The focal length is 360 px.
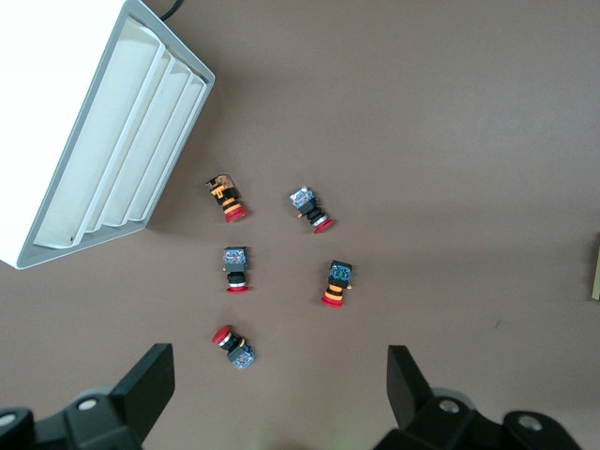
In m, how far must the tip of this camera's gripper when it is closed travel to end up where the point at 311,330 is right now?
0.51

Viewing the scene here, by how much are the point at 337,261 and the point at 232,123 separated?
0.967ft

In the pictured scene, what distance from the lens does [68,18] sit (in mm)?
317

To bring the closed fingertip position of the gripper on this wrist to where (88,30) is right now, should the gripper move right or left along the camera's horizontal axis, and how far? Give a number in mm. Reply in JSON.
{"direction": "left", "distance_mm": 179}

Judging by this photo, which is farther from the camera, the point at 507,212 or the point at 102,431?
the point at 507,212

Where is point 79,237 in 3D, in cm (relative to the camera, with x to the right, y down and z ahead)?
(-26.3, 1.0, 42.4)

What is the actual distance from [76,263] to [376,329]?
0.55 metres

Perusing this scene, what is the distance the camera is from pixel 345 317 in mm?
653

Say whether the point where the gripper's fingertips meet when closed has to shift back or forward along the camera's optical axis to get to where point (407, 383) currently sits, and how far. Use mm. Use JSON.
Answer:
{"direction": "back", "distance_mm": 45}

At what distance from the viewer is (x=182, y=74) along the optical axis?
0.50 m

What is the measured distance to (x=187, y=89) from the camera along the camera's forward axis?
54.0 centimetres

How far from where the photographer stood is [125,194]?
51.9cm

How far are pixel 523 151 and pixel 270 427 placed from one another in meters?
0.67

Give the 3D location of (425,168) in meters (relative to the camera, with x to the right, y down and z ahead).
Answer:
(0.206, -0.102, 0.611)

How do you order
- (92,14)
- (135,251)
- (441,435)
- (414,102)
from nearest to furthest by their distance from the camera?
(441,435) < (92,14) < (414,102) < (135,251)

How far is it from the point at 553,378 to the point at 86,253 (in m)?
0.88

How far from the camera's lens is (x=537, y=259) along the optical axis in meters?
0.63

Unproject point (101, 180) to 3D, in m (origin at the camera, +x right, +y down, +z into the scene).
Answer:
(-0.231, -0.056, 0.414)

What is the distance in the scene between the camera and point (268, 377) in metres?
0.67

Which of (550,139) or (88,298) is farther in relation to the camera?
(88,298)

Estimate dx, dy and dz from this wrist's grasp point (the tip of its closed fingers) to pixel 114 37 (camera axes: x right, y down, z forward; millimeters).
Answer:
(-158, -234, 158)

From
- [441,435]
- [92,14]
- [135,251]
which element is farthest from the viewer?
[135,251]

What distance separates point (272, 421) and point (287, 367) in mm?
114

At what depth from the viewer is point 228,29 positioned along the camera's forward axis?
584mm

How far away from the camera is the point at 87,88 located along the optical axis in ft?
1.06

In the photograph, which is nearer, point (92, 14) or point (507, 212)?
point (92, 14)

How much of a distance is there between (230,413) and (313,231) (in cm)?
38.6
